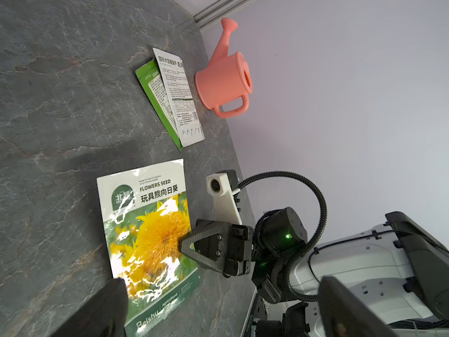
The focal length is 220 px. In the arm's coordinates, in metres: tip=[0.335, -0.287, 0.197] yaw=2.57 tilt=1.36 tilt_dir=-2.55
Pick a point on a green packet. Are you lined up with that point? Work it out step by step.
Green packet: at (147, 73)
Where the gripper would land if lowered vertically: (6, 313)
Error right in the picture ~ 0.039 m
Error up in the picture ~ 0.325 m
Picture right, in the arm's axes = (cos(yaw), sin(yaw)) = (cos(2.57), sin(2.57)) = (-0.841, 0.541)
Picture up, in the arm's axes = (-sin(yaw), cos(yaw)) = (-0.541, -0.841)
Move = error right * picture right + error up * picture up = 0.039 * (-0.841, 0.541) + 0.325 * (-0.541, -0.841) = (-0.209, -0.252) m
Target = tip + move = (0.335, -0.287) + (-0.209, -0.252) = (0.126, -0.539) m
Distance to move = sqrt((-0.209)**2 + (-0.252)**2) = 0.327 m
Lined up (within 0.02 m)? 0.327 >= 0.02, so no
